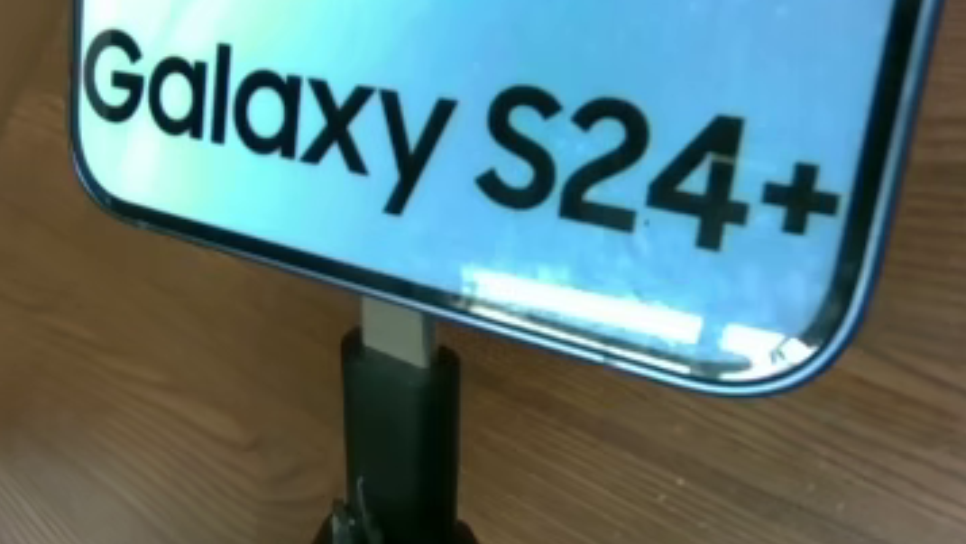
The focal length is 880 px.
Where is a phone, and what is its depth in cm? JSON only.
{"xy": [504, 4], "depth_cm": 6.7}
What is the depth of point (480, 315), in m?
0.07
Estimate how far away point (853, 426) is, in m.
0.35
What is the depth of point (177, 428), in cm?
56.7
